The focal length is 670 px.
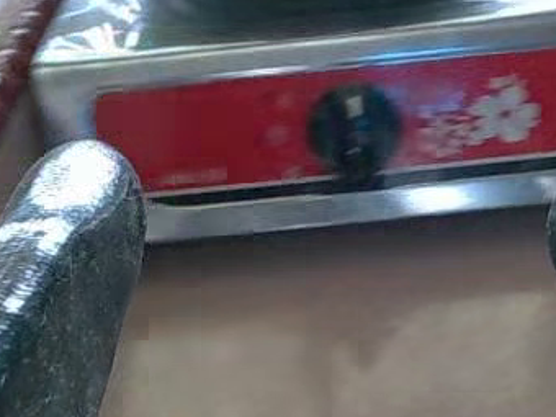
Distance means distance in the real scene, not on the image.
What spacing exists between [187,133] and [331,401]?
0.411ft

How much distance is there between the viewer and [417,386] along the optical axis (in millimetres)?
266

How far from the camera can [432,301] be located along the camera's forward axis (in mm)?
293

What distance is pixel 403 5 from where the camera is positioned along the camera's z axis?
0.299 m

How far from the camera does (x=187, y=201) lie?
0.296 meters

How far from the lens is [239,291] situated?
0.310 m

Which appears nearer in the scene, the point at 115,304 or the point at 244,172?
the point at 115,304

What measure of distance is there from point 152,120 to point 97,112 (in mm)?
25

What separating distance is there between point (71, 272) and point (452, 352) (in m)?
0.228

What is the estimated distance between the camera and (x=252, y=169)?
29.1 cm

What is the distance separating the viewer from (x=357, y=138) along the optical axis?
27.2 cm

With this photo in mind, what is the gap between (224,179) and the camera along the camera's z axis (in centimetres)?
29.3

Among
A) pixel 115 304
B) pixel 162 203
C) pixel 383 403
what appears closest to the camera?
pixel 115 304

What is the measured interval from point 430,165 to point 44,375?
23.9cm

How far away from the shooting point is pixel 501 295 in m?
0.291

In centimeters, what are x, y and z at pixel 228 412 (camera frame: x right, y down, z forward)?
(-1.9, 7.9, 26.9)

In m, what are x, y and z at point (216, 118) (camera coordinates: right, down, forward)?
(-0.026, -0.039, 0.287)

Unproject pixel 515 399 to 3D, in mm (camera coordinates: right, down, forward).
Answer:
(91, 73, 256)

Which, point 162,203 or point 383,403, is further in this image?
point 162,203

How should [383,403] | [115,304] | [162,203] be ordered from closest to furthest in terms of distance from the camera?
[115,304]
[383,403]
[162,203]

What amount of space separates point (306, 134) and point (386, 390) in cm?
10.9

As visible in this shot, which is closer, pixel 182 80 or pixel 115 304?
pixel 115 304
